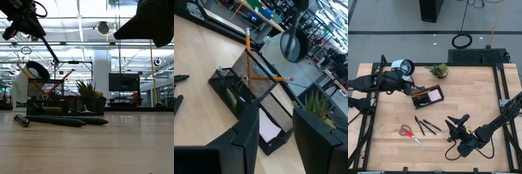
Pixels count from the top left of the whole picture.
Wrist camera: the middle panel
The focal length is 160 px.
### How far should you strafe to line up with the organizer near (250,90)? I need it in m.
0.035 metres left, approximately.

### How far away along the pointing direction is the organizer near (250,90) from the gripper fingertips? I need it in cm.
Approx. 24.3 centimetres.

